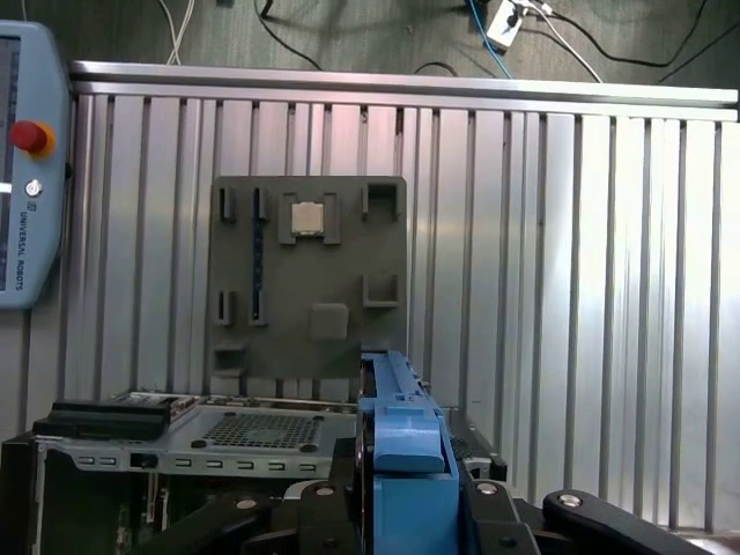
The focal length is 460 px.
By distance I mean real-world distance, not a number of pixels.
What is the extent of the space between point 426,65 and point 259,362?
1174 millimetres

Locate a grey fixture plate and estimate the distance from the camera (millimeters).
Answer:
[308,285], 491 millimeters

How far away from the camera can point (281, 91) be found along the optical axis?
0.506 meters

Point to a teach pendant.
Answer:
(27, 174)

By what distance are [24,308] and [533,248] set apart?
54.3 cm

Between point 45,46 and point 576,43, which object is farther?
point 576,43

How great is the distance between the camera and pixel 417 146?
20.04 inches

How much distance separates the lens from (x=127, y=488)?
472mm

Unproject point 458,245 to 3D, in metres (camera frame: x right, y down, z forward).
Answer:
(0.100, -0.041, 0.505)

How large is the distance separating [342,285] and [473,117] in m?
0.239

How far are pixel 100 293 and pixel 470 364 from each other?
0.413 metres

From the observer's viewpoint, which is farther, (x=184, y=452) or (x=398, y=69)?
(x=398, y=69)

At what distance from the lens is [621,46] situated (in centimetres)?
137.7

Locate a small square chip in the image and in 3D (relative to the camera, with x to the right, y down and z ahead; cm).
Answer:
(308, 216), at (-6.2, -6.9, 48.2)

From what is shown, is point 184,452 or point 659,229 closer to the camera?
point 184,452

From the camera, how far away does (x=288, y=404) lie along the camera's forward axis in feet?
1.564

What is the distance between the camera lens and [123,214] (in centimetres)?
50.0

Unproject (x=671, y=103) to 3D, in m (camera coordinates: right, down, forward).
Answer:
(0.344, -0.203, 0.514)

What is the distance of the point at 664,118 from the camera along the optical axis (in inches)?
20.16

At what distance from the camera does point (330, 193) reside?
0.485 meters
